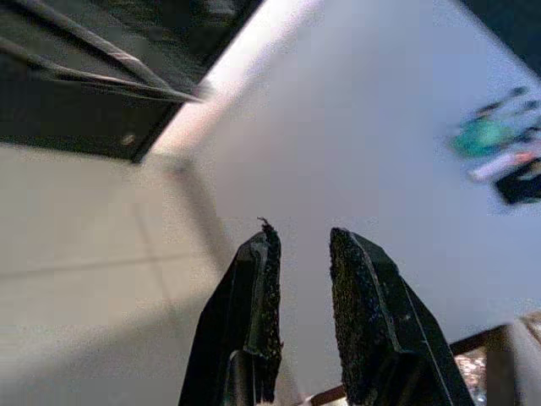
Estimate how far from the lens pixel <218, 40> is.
About 0.917 m from the camera.
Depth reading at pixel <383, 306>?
Maybe 0.074 m.
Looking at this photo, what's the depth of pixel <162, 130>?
Close to 1.072 m.
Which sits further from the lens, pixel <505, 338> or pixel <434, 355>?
My answer is pixel <505, 338>.
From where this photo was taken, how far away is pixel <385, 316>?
Roughly 0.072 m from the viewpoint.
